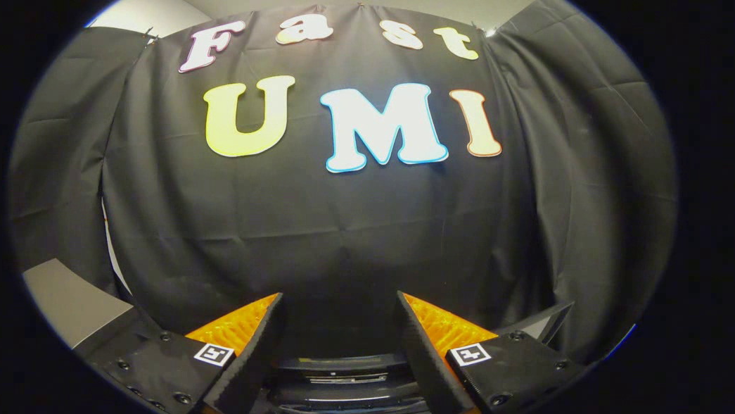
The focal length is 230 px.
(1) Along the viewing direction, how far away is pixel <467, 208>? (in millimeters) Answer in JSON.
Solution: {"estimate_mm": 697}
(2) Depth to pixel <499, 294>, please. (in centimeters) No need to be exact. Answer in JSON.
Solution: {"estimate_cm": 81}
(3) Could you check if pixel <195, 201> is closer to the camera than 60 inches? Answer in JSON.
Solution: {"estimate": true}
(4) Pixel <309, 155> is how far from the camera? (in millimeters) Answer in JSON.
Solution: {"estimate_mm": 632}
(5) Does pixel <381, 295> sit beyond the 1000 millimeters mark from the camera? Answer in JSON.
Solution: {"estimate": false}
